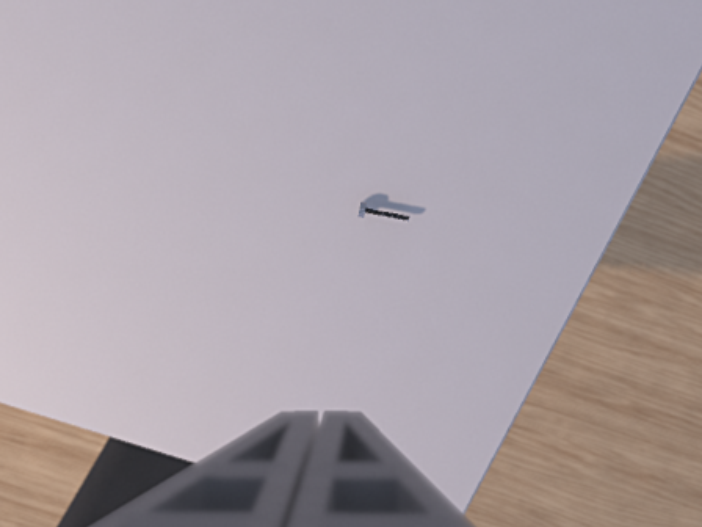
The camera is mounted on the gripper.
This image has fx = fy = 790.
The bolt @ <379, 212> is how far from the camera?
14.1 in from the camera.
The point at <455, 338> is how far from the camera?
15.3 in from the camera.
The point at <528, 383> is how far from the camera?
15.6 in from the camera.
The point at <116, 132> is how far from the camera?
14.1 in from the camera.
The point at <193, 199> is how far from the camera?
14.5 in from the camera.
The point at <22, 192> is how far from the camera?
14.8 in from the camera.
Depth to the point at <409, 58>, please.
Maybe 12.9 in.
